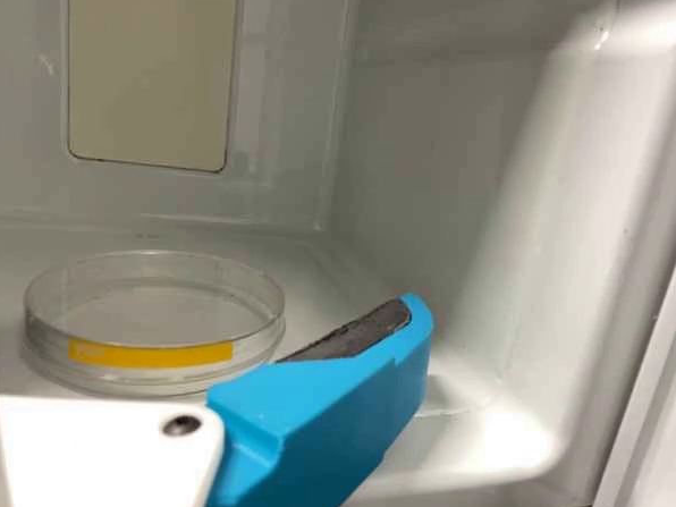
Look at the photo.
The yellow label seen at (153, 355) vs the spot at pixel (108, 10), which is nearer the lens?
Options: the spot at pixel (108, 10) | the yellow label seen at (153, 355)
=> the yellow label seen at (153, 355)
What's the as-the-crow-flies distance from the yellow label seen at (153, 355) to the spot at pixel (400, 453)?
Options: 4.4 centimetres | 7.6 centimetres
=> 7.6 centimetres
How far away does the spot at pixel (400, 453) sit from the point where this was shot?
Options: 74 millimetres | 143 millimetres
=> 143 millimetres
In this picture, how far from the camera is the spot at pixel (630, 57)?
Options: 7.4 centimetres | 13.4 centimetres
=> 13.4 centimetres
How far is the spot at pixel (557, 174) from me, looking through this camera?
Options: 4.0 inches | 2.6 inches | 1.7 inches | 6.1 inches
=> 6.1 inches
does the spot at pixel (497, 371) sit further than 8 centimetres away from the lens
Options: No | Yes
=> Yes
